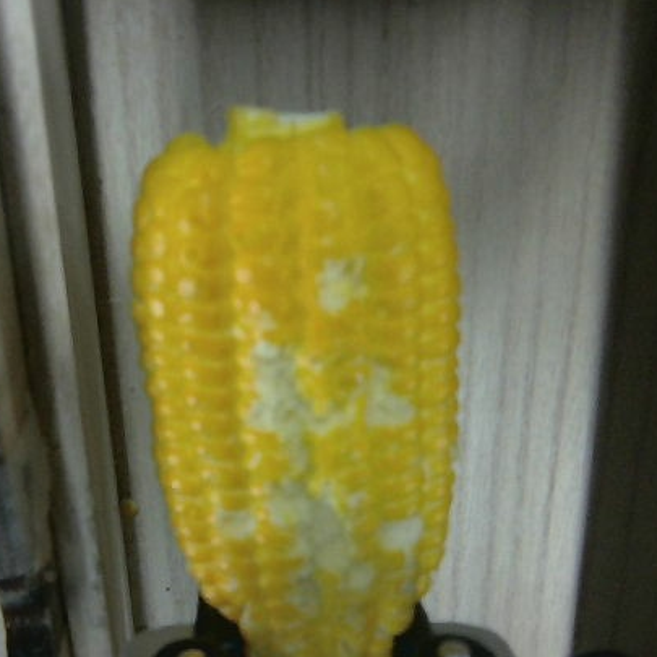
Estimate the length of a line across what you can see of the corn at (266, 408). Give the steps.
Actual size: about 4.6 cm
Endpoints: (153, 408), (456, 408)
Size in pixels = 456 - 153 = 303 px
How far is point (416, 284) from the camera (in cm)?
10.7
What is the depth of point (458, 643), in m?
0.12
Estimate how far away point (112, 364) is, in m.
0.19
